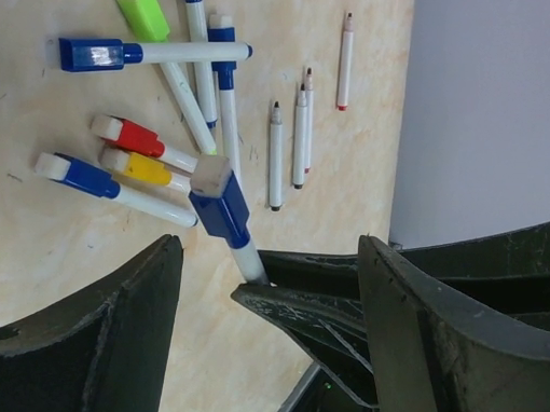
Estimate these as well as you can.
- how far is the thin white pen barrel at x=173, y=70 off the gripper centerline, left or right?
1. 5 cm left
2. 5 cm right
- 1.
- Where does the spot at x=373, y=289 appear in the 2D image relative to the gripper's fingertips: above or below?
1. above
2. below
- 2.
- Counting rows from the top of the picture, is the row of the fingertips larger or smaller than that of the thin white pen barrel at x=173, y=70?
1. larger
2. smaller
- 1.
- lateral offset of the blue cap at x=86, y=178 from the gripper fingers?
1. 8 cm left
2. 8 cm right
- 1.
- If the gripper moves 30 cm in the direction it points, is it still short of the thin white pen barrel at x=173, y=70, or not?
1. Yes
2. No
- 2.
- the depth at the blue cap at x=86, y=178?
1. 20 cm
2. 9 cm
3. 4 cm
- 1.
